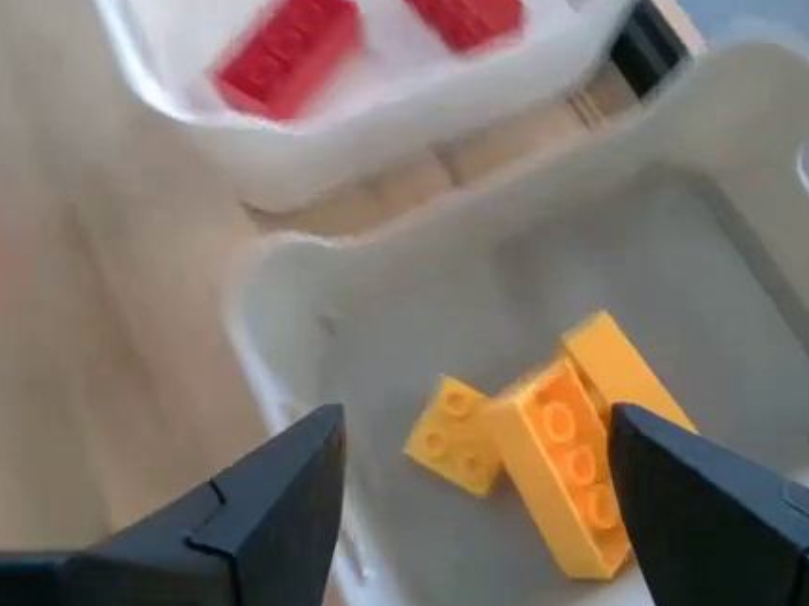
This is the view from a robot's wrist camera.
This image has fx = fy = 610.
Input: Which side of the image centre is crowded by the yellow-orange block seen at (541, 418), right or left?
Output: Right
Input: Would nudging the red block seen at (297, 42) leftward in the camera's view give it more room from the yellow-orange block seen at (541, 418)?
Output: Yes
Input: To crop the yellow-orange block seen at (541, 418) out of the photo while keeping the red block seen at (297, 42), which edge should you trim from: bottom or top?
Output: Bottom
Input: Swiping the red block seen at (297, 42) toward the gripper: left or right, from the camera's view?
Output: Right
